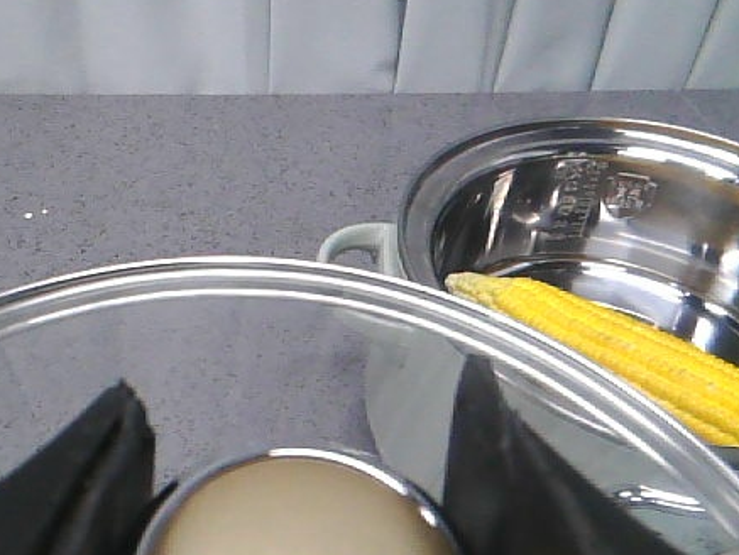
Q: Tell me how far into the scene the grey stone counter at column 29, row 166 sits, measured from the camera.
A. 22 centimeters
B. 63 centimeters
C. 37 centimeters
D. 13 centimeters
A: B
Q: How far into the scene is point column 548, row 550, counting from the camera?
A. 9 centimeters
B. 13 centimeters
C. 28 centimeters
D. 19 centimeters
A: A
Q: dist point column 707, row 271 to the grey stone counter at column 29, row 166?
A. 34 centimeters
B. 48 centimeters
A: B
